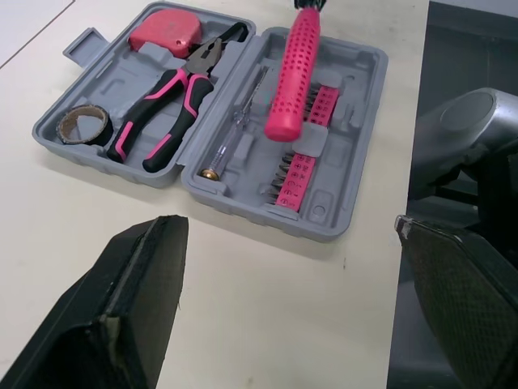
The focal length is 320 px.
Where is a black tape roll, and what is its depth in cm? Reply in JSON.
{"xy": [67, 125], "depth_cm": 24.8}
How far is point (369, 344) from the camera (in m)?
0.19
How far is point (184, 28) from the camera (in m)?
0.30
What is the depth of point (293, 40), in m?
0.21
